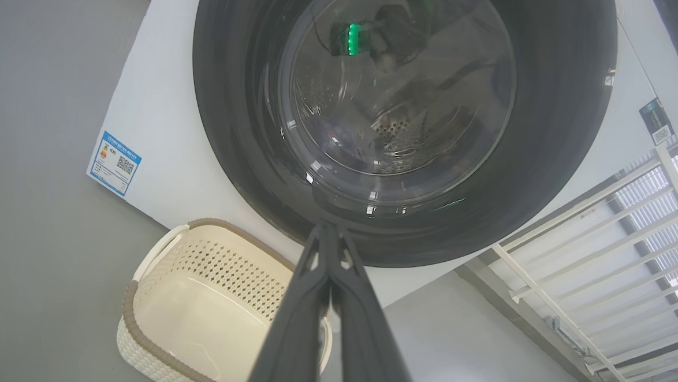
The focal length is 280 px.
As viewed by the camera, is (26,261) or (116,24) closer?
(26,261)

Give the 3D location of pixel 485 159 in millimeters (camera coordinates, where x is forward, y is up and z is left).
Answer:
(350, 39, -185)

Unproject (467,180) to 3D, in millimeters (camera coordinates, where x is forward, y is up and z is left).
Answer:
(367, 13, -169)

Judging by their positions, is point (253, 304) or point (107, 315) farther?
point (253, 304)

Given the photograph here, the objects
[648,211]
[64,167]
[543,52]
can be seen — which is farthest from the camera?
[648,211]

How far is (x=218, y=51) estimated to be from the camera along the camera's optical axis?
30.6 cm

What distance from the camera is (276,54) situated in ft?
1.076

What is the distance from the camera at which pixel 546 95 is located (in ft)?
0.962

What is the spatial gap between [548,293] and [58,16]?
1890 mm

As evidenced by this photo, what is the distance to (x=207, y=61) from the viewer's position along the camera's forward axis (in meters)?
0.312

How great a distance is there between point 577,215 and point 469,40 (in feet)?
3.506

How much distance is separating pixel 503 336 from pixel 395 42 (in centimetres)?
138.0

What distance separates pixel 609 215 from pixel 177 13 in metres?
1.416

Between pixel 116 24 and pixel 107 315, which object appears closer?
pixel 107 315

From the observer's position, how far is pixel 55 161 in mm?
456

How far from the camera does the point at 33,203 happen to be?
40.0cm

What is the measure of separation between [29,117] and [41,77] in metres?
0.121

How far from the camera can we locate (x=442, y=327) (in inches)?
39.00

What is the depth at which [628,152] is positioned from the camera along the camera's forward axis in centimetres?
34.4

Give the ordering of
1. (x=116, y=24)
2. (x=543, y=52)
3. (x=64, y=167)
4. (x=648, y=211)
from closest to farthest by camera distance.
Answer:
1. (x=543, y=52)
2. (x=64, y=167)
3. (x=116, y=24)
4. (x=648, y=211)

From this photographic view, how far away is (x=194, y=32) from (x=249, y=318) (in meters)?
0.477

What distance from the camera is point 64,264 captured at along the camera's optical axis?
38.8cm

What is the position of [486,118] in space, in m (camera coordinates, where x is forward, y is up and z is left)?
(0.332, 0.087, -0.178)
